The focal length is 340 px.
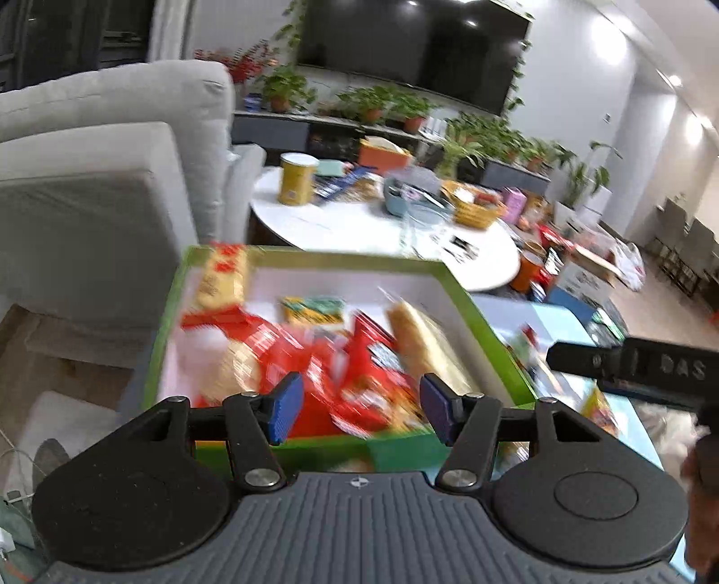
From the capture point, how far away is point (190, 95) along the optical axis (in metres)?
0.300

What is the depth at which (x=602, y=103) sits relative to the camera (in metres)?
2.116

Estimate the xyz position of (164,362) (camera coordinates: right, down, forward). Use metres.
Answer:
(-0.136, 0.042, 0.204)

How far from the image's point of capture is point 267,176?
90.5cm

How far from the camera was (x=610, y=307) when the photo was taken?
0.944m

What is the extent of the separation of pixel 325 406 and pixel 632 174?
4314 millimetres

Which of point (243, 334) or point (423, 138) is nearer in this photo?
point (243, 334)

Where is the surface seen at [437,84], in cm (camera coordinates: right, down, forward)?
(55.9, -154.5, 198.2)

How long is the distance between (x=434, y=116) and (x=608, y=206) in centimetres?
254.6

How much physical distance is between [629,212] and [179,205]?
4434mm

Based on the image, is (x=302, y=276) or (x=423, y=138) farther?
(x=423, y=138)

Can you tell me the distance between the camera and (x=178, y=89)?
0.948 feet

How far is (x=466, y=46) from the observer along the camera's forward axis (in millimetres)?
1791

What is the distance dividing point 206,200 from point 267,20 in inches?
80.03

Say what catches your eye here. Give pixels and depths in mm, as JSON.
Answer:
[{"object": "wicker basket", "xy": [477, 211], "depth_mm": 870}, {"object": "tan packet", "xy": [418, 342], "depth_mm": 269}, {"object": "yellow can", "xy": [297, 180], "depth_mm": 738}, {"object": "grey sofa", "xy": [113, 157], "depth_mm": 231}, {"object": "green box", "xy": [479, 328], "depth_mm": 300}, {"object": "round white table", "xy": [360, 225], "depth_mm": 765}]

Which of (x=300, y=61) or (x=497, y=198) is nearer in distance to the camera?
(x=497, y=198)

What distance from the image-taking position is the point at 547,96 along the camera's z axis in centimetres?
207.8

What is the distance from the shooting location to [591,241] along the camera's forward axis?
215.3 cm
